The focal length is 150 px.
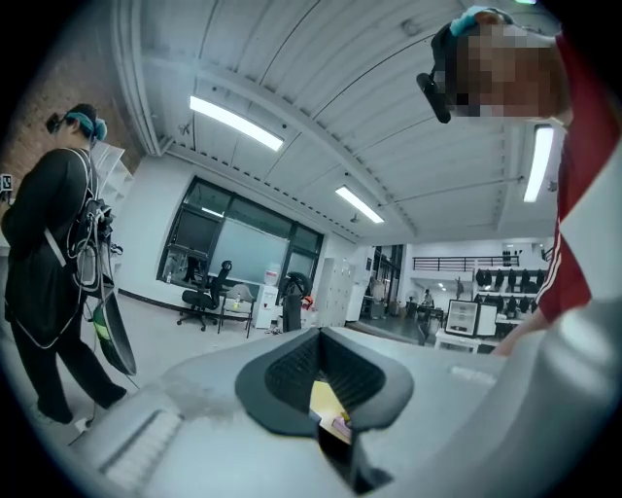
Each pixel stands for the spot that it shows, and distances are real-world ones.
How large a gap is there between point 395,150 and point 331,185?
122.6cm

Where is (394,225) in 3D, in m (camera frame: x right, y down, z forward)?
(1.907, -0.670, 3.230)

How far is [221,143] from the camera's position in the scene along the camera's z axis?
183.0cm

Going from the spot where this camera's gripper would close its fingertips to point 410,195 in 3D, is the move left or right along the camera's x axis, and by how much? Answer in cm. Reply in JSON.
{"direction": "right", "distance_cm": 161.2}

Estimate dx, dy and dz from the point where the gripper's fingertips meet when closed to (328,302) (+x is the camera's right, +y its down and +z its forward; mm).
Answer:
(314, 1105, 3252)

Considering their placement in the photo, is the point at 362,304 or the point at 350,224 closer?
the point at 350,224

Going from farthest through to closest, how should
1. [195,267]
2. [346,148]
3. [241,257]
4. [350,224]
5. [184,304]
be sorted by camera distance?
[350,224], [241,257], [195,267], [184,304], [346,148]

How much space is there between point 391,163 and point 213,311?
3.700m

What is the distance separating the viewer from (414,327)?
3764 millimetres

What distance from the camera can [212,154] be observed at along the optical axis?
2077 mm

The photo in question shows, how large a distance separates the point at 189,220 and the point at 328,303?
3.521 m

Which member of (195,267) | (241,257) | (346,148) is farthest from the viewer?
(241,257)

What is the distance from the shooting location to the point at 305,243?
390.6cm

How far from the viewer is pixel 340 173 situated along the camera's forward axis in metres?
2.145

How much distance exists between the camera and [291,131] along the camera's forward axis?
5.115ft

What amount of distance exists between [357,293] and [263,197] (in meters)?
3.419

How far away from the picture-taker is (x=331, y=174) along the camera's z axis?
2.207 meters

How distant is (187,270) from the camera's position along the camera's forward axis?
2.282 m

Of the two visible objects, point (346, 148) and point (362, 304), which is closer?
point (346, 148)

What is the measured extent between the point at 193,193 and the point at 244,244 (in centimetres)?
154.2

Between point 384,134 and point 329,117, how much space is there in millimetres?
645

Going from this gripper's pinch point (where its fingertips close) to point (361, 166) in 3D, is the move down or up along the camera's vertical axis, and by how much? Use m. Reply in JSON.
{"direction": "up", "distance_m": 1.261}

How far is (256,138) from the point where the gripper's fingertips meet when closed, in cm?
194.3

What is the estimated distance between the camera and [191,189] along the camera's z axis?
2.348 meters

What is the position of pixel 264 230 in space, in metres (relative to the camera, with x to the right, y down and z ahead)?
(-1.155, -0.539, 3.300)

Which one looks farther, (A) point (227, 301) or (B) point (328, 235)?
(B) point (328, 235)

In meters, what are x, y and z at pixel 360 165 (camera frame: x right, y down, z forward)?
(0.636, -1.218, 1.820)
